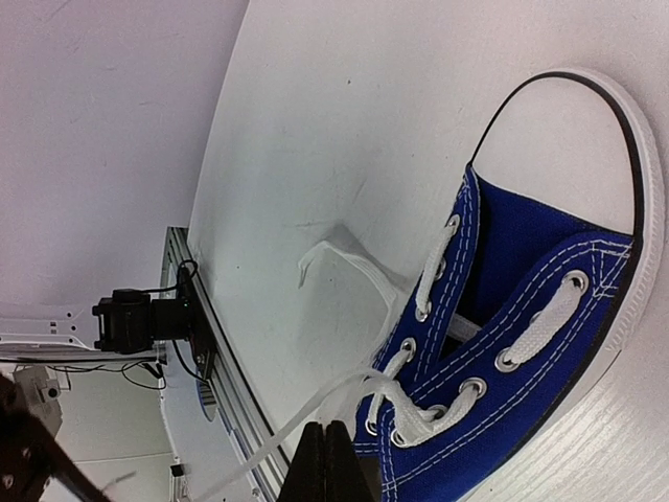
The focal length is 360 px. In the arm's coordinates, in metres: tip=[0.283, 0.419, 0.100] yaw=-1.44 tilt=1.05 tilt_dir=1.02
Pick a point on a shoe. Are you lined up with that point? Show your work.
Shoe: pixel (528, 300)
Where the gripper would land if lowered straight down: (422, 403)
Offset right in the image ≈ 0.033 m
Offset up in the image ≈ 0.036 m
Image right, in the arm's axes = (cos(yaw), sin(yaw)) = (cos(-1.44), sin(-1.44)) = (0.130, -0.991)
Image up, in the arm's axes = (-sin(yaw), cos(yaw)) = (0.991, 0.130)
Move = offset right × image right + offset up × image up = 0.033 × (0.130, -0.991) + 0.036 × (0.991, 0.130) = (0.040, -0.028) m
Goal = tip + move = (0.283, 0.419) + (0.040, -0.028) = (0.323, 0.391) m
Distance to move = √(0.040² + (-0.028)²) = 0.049 m
Lined up (within 0.02 m)? 0.049 ≥ 0.02, so no
